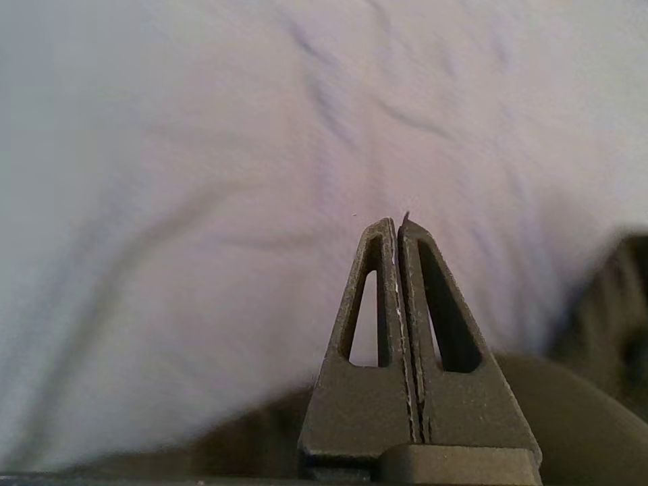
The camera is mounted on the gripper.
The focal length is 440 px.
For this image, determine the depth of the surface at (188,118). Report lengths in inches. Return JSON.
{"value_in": 12.2}
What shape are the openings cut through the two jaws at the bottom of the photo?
They are narrow, roughly triangular slots that taper toward the tips.
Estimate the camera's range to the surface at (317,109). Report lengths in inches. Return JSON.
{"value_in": 13.6}
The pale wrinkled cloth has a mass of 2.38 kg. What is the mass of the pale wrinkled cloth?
2.38 kg
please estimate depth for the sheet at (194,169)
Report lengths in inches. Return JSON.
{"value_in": 11.8}
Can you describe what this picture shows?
A dark gripper with its two tapered fingers nearly closed points toward a pale, wrinkled cloth, with blurry dark brownish material near the bottom and right edges.
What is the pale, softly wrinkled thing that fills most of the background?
A piece of fabric, like a sheet
